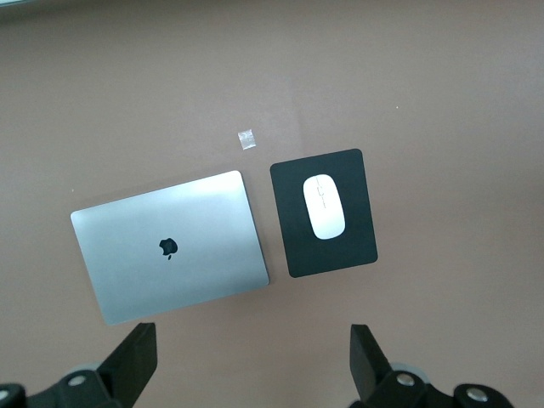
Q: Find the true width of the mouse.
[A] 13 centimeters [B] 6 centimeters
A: B
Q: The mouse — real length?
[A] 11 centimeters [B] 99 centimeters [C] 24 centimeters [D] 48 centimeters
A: A
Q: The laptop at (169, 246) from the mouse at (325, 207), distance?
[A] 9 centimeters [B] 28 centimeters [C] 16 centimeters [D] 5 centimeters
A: B
